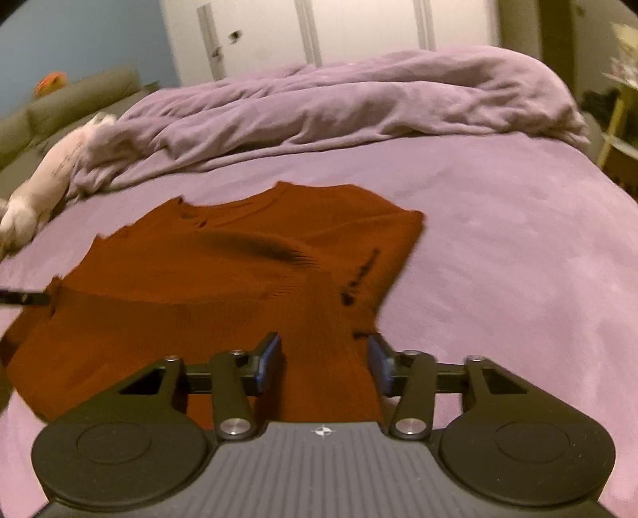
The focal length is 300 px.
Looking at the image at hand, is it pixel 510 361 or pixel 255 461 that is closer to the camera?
pixel 255 461

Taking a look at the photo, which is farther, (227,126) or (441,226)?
(227,126)

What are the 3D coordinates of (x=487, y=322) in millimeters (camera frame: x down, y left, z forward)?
(35, -109, 174)

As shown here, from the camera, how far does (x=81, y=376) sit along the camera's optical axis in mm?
160

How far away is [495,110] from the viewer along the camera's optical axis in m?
0.433

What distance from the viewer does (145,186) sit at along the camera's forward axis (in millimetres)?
578

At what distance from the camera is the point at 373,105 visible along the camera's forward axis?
47.2cm

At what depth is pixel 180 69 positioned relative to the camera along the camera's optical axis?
1.883 metres

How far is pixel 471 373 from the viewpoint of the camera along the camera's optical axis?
0.078 meters

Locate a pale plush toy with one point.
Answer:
(43, 179)

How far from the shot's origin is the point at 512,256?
0.215 m

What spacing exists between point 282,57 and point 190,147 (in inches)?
67.02

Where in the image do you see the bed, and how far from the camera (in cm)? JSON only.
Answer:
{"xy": [518, 247], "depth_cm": 22.1}

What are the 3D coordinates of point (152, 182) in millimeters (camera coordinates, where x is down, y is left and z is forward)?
(-203, 396, 586)

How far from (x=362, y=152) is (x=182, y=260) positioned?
322 millimetres

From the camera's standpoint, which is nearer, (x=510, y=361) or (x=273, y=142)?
(x=510, y=361)

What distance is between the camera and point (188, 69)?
6.119ft

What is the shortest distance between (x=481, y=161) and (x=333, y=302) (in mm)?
332

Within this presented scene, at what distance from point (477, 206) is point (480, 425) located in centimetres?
27.8
